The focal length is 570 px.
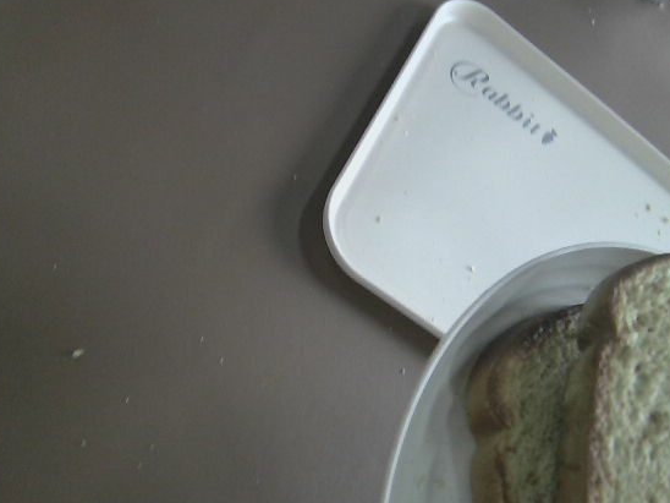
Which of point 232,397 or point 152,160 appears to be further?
point 152,160

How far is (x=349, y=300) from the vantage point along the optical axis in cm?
29.6

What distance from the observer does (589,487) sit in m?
0.170

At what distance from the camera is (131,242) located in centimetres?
26.2

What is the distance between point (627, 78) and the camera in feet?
1.471

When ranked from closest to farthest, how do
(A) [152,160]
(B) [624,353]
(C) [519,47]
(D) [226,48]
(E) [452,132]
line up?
1. (B) [624,353]
2. (A) [152,160]
3. (D) [226,48]
4. (E) [452,132]
5. (C) [519,47]

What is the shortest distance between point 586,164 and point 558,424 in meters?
0.262

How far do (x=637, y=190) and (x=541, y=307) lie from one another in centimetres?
25.6

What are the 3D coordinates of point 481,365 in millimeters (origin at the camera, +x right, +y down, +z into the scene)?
(51, 40, 197)

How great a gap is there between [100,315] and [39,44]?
0.136m

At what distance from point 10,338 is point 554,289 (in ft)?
0.708

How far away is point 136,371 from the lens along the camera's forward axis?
0.246 metres

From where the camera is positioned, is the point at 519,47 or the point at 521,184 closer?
the point at 521,184

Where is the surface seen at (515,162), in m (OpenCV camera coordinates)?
(0.117, -0.058, 0.371)

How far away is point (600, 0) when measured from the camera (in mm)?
466

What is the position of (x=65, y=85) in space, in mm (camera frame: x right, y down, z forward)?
(-129, -80, 274)

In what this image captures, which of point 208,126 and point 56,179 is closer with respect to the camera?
point 56,179

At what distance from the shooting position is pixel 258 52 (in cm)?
32.2

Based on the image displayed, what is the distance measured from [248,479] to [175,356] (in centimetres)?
6.3

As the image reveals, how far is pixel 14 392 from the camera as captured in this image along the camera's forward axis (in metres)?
0.226

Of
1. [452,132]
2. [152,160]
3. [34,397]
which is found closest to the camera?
[34,397]

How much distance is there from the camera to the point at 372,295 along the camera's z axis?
0.991 feet

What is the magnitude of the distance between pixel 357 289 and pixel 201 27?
0.545 ft
